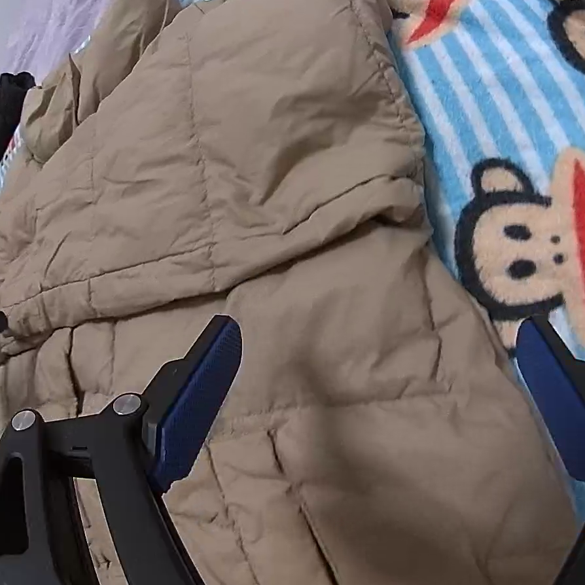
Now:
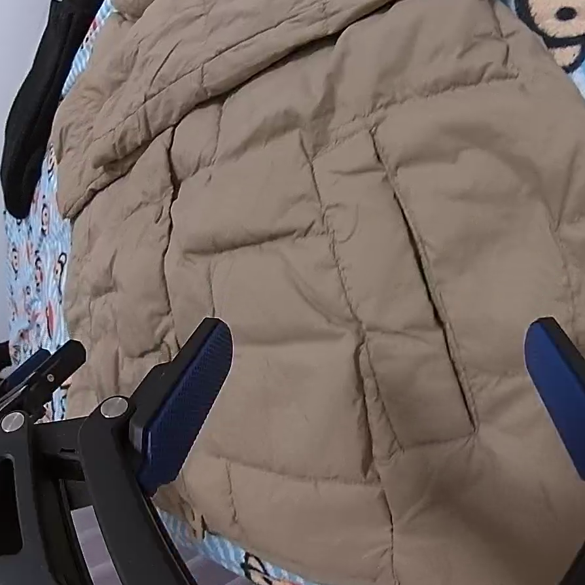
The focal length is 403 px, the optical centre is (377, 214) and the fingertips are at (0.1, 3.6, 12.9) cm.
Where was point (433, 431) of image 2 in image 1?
out of view
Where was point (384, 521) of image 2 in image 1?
out of view
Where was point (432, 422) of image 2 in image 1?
out of view
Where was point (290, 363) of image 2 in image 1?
out of view
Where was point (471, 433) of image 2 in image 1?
out of view
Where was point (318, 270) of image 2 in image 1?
[227, 560]
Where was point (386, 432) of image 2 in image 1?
out of view
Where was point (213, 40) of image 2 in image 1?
[98, 250]
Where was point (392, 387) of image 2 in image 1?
out of view
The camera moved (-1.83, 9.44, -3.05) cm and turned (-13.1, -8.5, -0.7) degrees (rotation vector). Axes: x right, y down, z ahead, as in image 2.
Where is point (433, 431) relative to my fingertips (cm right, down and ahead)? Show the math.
In image 1: out of view, so can't triangulate
Depth by eye ≈ 15.0 cm
Right of the camera ≈ 2.3 cm
Down from the camera ≈ 9.1 cm
From the fingertips = (right, down, depth) - fingertips = (2.3, 9.1, 15.0) - (0.1, 3.6, 12.9) = (2.2, 5.5, 2.1) cm
Between the fingers? no
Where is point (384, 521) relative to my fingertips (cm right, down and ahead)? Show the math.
In image 1: out of view, so can't triangulate
Depth by eye ≈ 14.9 cm
Right of the camera ≈ 0.3 cm
Down from the camera ≈ 14.5 cm
From the fingertips = (right, down, depth) - fingertips = (0.3, 14.5, 14.9) - (0.1, 3.6, 12.9) = (0.2, 10.9, 2.0) cm
Between the fingers? no
